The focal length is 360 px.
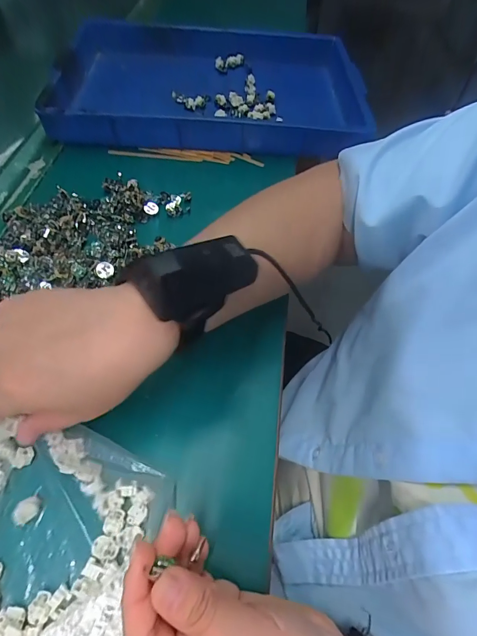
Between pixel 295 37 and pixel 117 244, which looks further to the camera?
pixel 295 37

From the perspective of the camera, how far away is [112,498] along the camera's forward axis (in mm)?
248

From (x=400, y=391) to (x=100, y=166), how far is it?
0.430 metres

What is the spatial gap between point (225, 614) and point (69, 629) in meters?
0.106

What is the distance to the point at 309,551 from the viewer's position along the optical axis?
285 mm

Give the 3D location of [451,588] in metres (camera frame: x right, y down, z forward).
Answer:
(0.103, 0.131, 0.176)

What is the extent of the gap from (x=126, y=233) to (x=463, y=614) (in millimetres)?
379

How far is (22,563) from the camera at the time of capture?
235 mm

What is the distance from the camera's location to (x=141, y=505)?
24.7cm

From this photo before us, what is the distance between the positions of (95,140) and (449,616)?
547mm

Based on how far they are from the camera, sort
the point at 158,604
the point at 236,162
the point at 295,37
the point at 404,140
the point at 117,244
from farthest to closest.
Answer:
the point at 295,37 → the point at 236,162 → the point at 117,244 → the point at 404,140 → the point at 158,604

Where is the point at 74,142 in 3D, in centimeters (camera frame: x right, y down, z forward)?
(-20.8, -22.3, 46.3)

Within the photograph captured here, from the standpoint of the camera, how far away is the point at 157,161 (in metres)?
0.470

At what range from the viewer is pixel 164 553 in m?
0.183

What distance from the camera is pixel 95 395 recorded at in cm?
22.3

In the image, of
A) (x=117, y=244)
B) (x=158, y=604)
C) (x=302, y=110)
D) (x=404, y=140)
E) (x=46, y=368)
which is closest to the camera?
(x=158, y=604)

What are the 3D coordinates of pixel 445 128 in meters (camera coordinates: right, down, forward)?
(0.145, -0.133, 0.256)

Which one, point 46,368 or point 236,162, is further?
point 236,162

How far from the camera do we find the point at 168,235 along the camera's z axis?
1.286ft

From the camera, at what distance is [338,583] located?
0.858 feet

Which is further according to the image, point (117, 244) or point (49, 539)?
point (117, 244)

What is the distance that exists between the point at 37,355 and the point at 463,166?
0.282 metres

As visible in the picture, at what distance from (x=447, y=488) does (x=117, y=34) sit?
2.399ft
